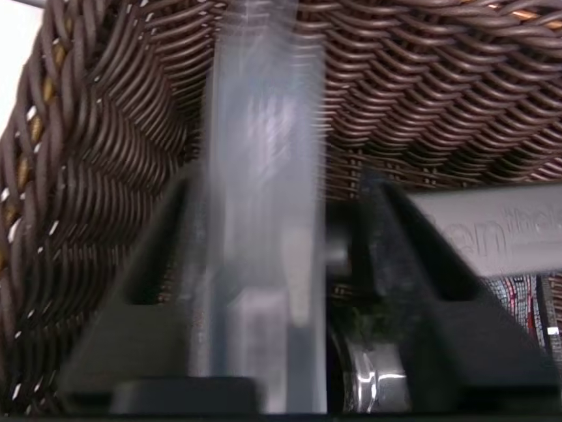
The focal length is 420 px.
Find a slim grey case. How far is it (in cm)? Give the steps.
Pixel: (530, 228)
Endpoints: (523, 185), (529, 272)
Size in pixels = √((529 − 523)² + (272 − 185)²) = 87 px
True size ≈ 3.2 cm
Depth = focal length × true size / size in pixels = 420 × 3.2 / 87 = 15.4 cm
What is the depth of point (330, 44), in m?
0.15
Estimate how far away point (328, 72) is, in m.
0.17
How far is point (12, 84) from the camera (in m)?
0.22
